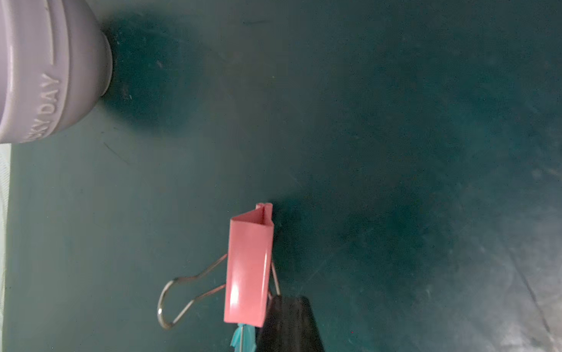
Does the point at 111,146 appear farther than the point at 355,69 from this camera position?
Yes

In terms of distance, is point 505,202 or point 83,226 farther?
point 83,226

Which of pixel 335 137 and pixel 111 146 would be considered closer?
pixel 335 137

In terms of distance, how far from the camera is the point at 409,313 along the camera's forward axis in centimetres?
11.6

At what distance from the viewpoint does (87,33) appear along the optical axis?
0.159m

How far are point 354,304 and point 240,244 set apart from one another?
0.068 m

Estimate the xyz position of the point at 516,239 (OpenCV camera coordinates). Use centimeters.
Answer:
(8.6, 2.1, 9.4)

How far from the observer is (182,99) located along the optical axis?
0.166 metres

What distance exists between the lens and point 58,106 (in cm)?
15.8

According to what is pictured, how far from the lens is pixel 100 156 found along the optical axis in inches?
8.69

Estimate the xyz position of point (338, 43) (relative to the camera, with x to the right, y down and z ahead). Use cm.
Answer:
(2.6, -5.6, 11.5)

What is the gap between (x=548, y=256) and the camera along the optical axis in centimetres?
9.1

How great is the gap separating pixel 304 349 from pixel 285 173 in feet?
0.261

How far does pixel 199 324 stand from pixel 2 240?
38.2 cm

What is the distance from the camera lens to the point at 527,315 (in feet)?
0.314

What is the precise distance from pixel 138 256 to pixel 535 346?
0.775 feet

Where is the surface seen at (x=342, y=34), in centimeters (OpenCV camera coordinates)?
(2.8, -6.0, 11.4)

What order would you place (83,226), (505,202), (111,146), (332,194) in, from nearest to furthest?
(505,202) < (332,194) < (111,146) < (83,226)

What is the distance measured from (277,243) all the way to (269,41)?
10.0 cm

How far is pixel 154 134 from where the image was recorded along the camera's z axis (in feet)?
0.601

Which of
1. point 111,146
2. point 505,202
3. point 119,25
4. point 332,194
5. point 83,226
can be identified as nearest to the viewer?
point 505,202

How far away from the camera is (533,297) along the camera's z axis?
94 millimetres
